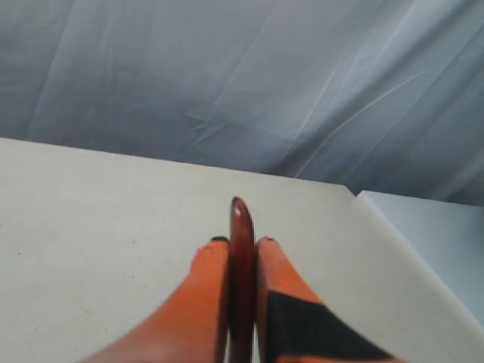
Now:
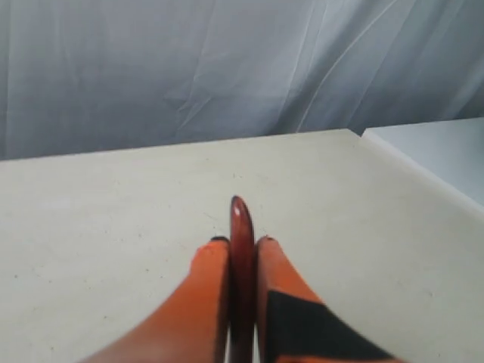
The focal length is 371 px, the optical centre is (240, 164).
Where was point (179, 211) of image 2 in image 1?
[175, 226]
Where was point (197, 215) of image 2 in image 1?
[190, 235]
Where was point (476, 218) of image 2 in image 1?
[447, 300]
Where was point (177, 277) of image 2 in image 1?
[160, 289]
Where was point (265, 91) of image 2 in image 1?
[277, 131]
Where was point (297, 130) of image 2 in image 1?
[296, 176]
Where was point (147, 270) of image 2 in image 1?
[134, 275]
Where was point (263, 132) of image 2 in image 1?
[265, 169]
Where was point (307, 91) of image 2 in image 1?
[315, 141]
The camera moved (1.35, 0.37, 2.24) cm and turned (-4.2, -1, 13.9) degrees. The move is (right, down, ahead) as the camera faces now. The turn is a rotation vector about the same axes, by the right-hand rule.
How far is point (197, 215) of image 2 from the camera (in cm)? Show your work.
Same point in image 1: (190, 235)
Lens distortion: small
Without the rotation = (190, 235) rotated by (4.2, 1, -13.9) degrees = (212, 216)
Disparity in x = 212 - 197 = 15 px
Pixels from centre = 212 - 240 = -28 px
Depth = (focal length * move right - pixels from centre * move ahead) / disparity = (371 * 1.35 - (-28) * 2.24) / 15 = (500.85 - (-62.72)) / 15 = 563.57 / 15 = 37.6 cm
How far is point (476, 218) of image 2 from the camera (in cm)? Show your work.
Same point in image 1: (447, 300)
Lens distortion: small
Without the rotation = (447, 300) rotated by (4.2, 1, -13.9) degrees = (475, 218)
Disparity in x = 475 - 476 = -1 px, too small to triangulate
Estimated depth ≈ 60.5 cm
